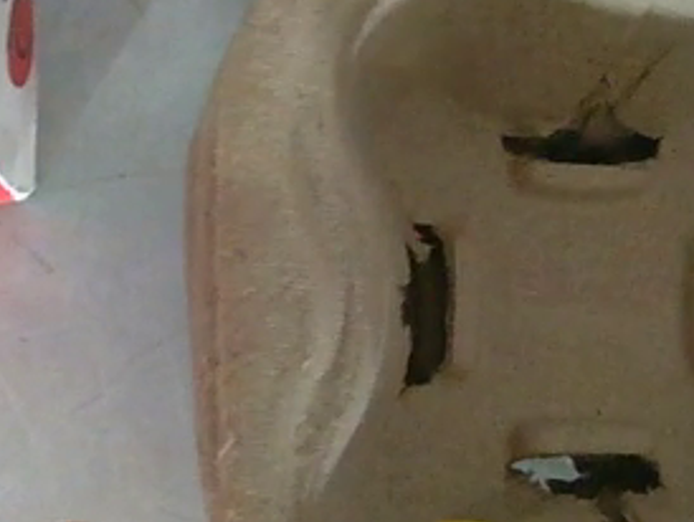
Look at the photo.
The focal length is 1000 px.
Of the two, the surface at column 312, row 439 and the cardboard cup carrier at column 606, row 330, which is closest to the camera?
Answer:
I'd say the surface at column 312, row 439.
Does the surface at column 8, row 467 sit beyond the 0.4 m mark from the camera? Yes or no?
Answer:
No.
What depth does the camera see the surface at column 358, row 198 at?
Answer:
It's 0.101 m away.
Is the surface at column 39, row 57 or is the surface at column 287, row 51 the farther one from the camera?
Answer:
The surface at column 39, row 57, I'd say.
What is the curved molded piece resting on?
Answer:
It is resting on a smooth, light grey surface.
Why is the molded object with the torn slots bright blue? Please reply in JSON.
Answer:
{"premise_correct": false, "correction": "The molded object with the torn slots is brown, not bright blue."}
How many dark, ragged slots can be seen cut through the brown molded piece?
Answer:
Three dark, ragged slots are clearly visible.
